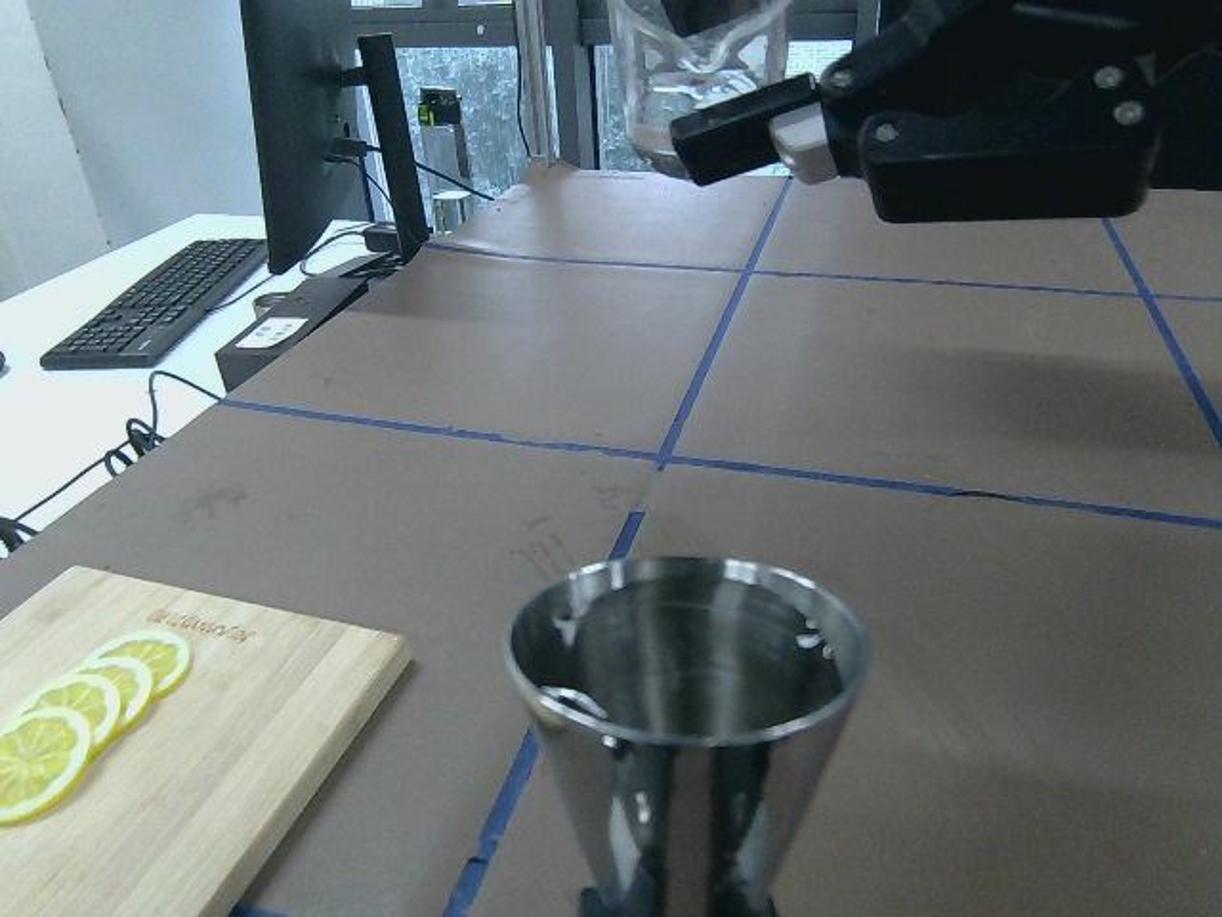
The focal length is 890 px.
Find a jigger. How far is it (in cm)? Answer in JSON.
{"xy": [688, 715], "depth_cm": 17.7}
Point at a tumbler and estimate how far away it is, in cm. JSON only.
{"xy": [695, 75], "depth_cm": 23.4}
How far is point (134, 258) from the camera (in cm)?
143.1
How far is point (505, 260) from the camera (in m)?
1.049
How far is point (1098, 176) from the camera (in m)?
0.186
